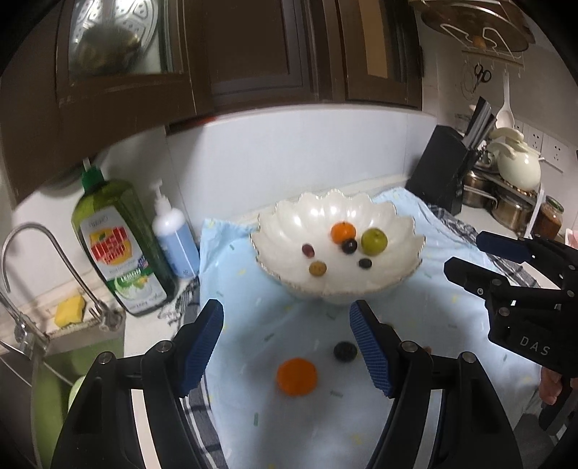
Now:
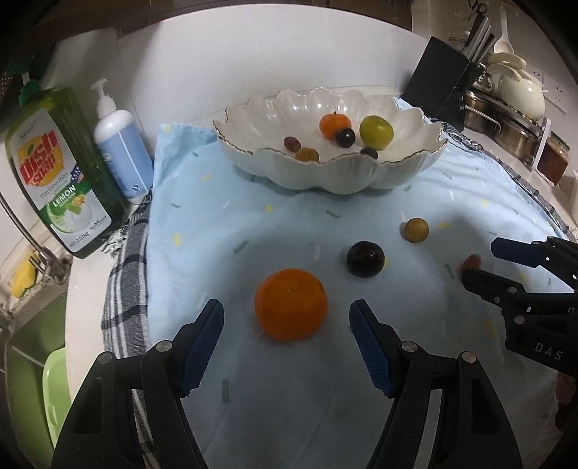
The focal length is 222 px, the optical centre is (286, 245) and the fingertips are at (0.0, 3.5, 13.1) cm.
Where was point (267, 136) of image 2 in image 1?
[290, 239]
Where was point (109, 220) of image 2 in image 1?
[165, 295]
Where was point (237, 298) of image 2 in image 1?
[264, 369]
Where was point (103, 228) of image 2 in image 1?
[159, 300]
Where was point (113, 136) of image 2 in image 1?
[171, 234]
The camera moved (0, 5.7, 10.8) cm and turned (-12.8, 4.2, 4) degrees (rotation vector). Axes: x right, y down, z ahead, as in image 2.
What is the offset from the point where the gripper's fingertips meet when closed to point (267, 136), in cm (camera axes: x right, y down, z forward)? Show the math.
In image 1: (290, 239)
Lens distortion: too large to triangulate
Estimated depth ≈ 29.9 cm
Right of the camera ≈ -2.8 cm
Down from the camera ≈ -16.1 cm
Offset = (right, down, depth) − fingertips = (-2.8, -16.1, 29.9) − (0.0, 3.5, 13.1) = (-2.8, -19.6, 16.8) cm
Between the fingers? no
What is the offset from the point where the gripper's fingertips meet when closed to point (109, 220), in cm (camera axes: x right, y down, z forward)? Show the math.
In image 1: (165, 295)
Lens distortion: too large to triangulate
Estimated depth ≈ 21.2 cm
Right of the camera ≈ -22.1 cm
Down from the camera ≈ -3.1 cm
Offset = (right, down, depth) − fingertips = (-22.1, -3.1, 21.2) − (0.0, 3.5, 13.1) = (-22.1, -6.6, 8.1) cm
Between the fingers? no
